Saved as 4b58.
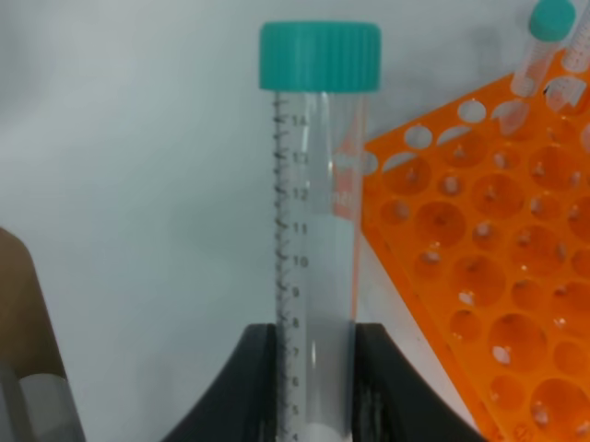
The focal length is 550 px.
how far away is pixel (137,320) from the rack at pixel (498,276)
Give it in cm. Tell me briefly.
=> Best guess: 21.9 cm.
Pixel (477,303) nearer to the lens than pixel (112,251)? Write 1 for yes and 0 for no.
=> 1
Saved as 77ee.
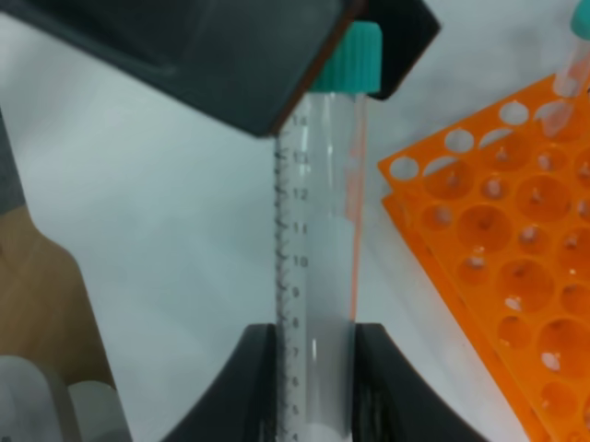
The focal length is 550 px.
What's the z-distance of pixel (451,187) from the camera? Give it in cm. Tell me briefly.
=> About 30.8 cm from the camera.
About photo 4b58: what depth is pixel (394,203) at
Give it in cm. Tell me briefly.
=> Depth: 30.1 cm.
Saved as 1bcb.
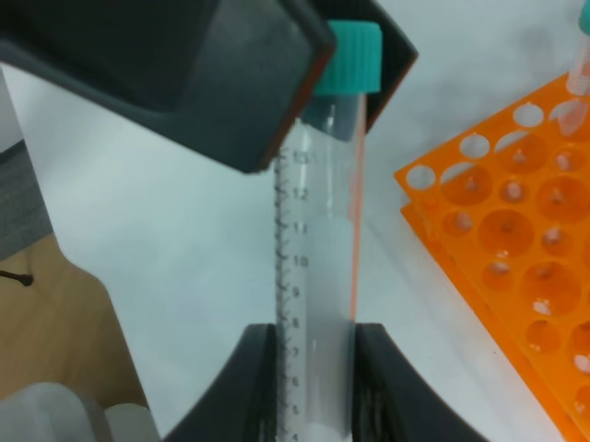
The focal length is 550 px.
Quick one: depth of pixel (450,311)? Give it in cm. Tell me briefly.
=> Roughly 33.5 cm.
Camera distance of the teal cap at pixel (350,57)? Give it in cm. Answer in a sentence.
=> It's roughly 9.2 cm from the lens.
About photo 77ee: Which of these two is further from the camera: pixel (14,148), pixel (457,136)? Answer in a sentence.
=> My answer is pixel (14,148).
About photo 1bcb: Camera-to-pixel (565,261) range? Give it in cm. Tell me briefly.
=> Approximately 27.9 cm.
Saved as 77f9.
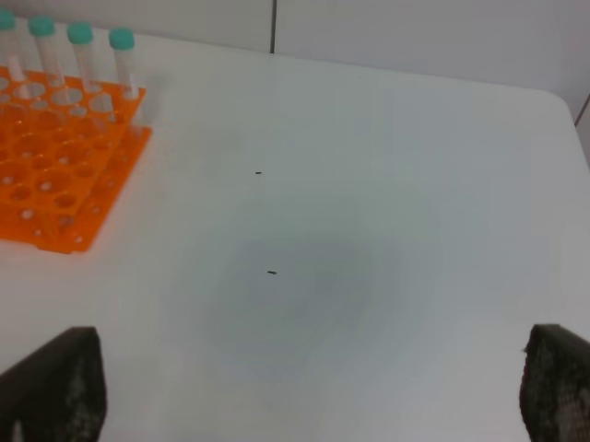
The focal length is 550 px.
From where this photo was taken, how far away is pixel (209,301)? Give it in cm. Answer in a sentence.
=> I'd estimate 44.7 cm.
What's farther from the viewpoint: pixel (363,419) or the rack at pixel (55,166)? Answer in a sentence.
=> The rack at pixel (55,166) sits farther back.
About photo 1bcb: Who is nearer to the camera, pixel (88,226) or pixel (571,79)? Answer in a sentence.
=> That's pixel (571,79).
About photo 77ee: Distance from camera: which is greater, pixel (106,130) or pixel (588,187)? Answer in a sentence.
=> I think pixel (106,130).
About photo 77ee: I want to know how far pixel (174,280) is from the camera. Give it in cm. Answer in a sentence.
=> The camera is 37.2 cm from pixel (174,280).
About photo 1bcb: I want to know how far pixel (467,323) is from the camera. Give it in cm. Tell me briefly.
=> 33.0 cm from the camera.
